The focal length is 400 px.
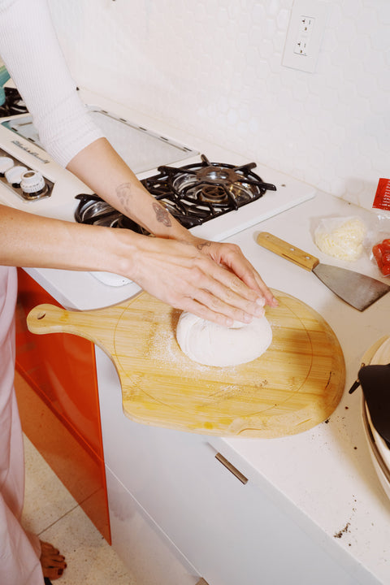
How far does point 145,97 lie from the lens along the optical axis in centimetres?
141

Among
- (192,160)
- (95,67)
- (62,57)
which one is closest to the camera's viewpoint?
(62,57)

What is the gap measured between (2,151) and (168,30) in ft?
1.99

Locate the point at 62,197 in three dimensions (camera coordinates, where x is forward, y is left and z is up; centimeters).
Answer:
(94, 31, 22)

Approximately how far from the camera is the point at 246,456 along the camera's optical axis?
0.50m

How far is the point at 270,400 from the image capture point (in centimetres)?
55

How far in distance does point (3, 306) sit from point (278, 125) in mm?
810

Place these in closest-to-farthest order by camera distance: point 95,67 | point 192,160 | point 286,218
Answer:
point 286,218, point 192,160, point 95,67

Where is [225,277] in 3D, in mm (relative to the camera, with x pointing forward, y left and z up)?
(652, -49, 24)

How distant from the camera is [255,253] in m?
0.83

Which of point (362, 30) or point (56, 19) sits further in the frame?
point (56, 19)

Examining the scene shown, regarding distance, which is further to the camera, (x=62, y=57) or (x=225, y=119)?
(x=225, y=119)

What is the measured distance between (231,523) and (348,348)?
325 mm

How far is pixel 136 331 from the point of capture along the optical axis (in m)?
0.65

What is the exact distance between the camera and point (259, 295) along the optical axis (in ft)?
2.13

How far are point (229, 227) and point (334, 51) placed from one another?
448 millimetres

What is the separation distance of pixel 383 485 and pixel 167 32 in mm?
1291

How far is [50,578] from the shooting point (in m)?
1.17

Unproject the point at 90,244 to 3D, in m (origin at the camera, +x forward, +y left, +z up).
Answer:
(0.61, 0.16, 0.07)

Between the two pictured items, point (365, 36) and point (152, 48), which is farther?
point (152, 48)

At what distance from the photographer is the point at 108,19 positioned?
1.39m

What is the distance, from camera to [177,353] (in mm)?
618

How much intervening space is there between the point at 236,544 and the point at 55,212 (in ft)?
2.36
